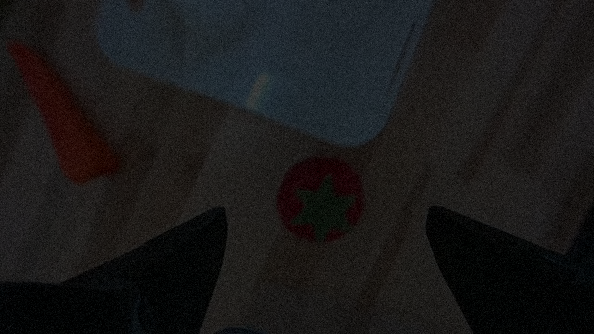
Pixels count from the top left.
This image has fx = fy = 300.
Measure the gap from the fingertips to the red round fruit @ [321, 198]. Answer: approx 3.8 inches
